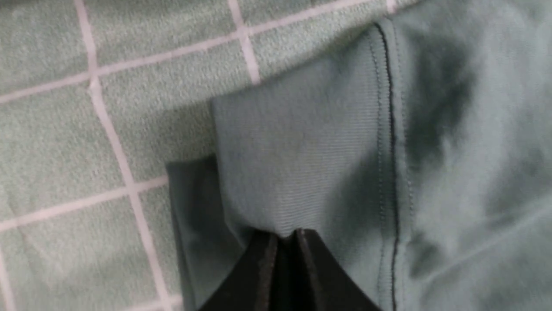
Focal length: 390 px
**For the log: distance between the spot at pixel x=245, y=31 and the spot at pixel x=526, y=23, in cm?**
9.2 centimetres

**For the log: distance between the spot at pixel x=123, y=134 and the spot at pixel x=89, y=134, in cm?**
1.1 centimetres

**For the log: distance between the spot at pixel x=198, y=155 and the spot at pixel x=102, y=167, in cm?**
2.9 centimetres

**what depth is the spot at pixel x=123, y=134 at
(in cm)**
12.1 centimetres

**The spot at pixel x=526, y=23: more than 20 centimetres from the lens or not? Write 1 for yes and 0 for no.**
0

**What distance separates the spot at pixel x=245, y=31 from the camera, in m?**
0.124 metres

